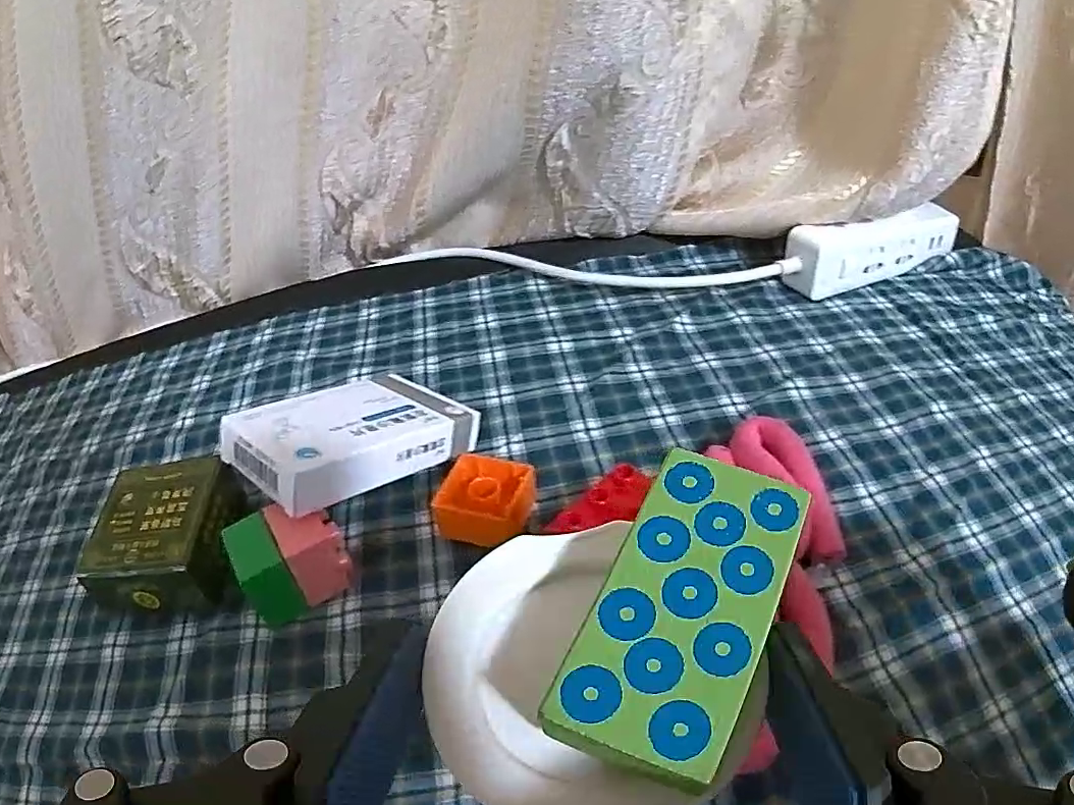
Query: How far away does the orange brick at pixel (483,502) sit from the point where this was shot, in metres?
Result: Roughly 0.241 metres from the viewpoint.
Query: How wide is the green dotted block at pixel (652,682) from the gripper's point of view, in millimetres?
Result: roughly 29 millimetres
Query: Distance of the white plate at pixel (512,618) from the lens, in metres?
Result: 0.119 metres from the camera.
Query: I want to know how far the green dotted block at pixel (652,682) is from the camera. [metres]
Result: About 0.096 metres from the camera.
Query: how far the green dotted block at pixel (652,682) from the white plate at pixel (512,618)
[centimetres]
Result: Approximately 3.4 centimetres.
